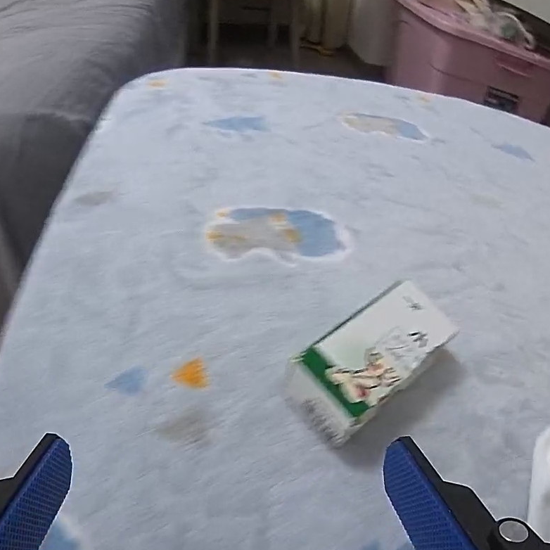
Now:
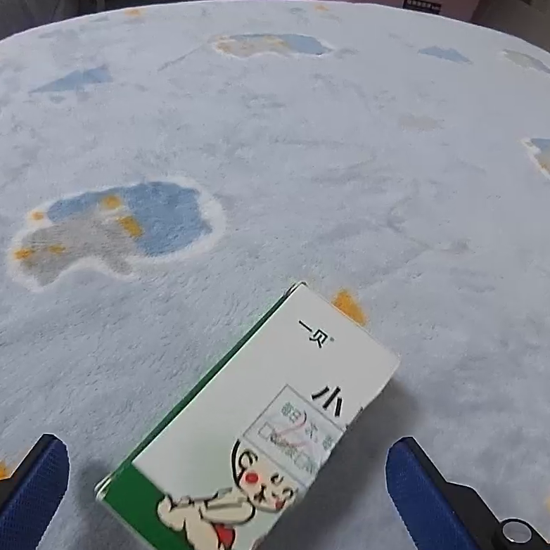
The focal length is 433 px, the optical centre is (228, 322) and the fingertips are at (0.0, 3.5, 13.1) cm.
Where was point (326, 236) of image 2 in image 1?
[416, 266]
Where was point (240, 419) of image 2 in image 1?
[370, 338]
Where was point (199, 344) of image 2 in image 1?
[336, 310]
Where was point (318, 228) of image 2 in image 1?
[411, 260]
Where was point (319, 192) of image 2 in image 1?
[414, 237]
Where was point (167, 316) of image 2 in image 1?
[316, 292]
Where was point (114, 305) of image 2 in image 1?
[281, 279]
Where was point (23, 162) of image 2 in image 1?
[206, 176]
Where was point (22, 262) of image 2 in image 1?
[214, 241]
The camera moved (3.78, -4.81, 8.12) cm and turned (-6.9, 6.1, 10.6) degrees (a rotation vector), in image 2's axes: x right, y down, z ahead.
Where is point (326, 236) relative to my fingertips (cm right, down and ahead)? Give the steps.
Match in image 1: (416, 266)
Lens distortion: too large to triangulate
Depth by eye: about 16.9 cm
Right of the camera: about 3.9 cm
Down from the camera: about -3.5 cm
From the fingertips = (right, down, depth) - fingertips = (3.9, -3.5, 16.9) - (0.0, 3.5, 13.1) = (3.9, -7.0, 3.8) cm
Would closing now pinch that exact spot? no
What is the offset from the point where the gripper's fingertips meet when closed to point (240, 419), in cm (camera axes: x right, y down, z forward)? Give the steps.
Match in image 1: (370, 338)
Lens distortion: small
Corrected for the turn = (370, 338) rotated by (6.9, -6.1, -10.6) degrees = (317, 265)
Parallax in y = 265 - 419 = -154 px
Pixels from centre = 265 - 322 = -57 px
Depth = (focal length * move down - pixels from centre * move ahead) / parallax = (433 * (-4.81) - (-57) * 8.12) / (-154) = (-2082.73 - (-462.84)) / (-154) = -1619.89 / (-154) = 10.5 cm
Right of the camera = (x - centre x) * depth / focal length = (240 - 228) * 10.5 / 433 = 0.3 cm
Down from the camera = (y - centre y) * depth / focal length = (419 - 322) * 10.5 / 433 = 2.4 cm
From the fingertips = (right, down, depth) - fingertips = (0.3, 2.4, 10.5) - (0.0, 3.5, 13.1) = (0.3, -1.1, -2.6) cm
Would closing now pinch that exact spot? maybe
